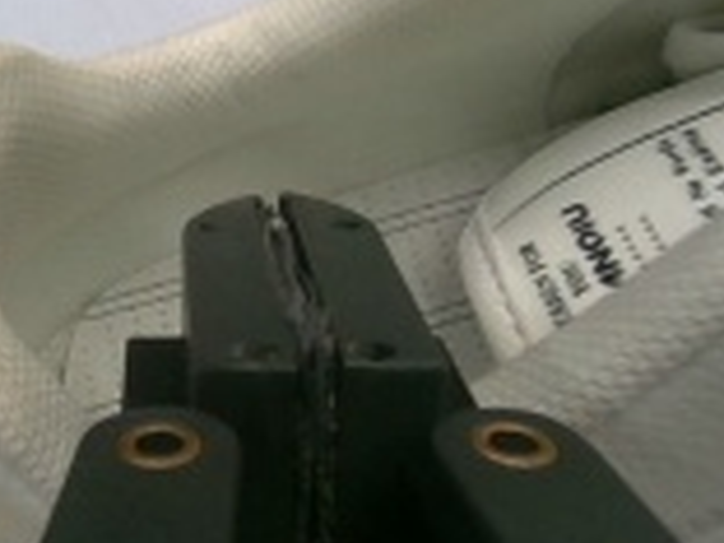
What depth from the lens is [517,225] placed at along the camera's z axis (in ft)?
0.478

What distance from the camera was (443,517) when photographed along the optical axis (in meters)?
0.072

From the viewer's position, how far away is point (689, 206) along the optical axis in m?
0.140

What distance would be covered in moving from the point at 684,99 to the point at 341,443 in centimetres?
10.3

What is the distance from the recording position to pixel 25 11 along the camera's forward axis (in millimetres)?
253

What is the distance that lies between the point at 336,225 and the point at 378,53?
0.174 feet

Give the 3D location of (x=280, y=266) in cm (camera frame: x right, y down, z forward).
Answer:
(-0.8, 0.0, 9.8)

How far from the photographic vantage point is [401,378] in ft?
0.258

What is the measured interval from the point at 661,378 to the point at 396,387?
0.026 metres

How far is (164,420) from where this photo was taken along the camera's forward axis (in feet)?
0.239

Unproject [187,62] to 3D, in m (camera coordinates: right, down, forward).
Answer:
(-0.025, -0.030, 0.143)

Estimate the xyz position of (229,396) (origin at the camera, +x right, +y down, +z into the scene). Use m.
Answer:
(-0.010, 0.010, 0.078)

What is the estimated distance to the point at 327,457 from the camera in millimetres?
81

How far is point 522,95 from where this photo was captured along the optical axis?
170 millimetres

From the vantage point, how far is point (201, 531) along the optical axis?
0.062 metres

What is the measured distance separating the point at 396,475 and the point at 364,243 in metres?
0.026
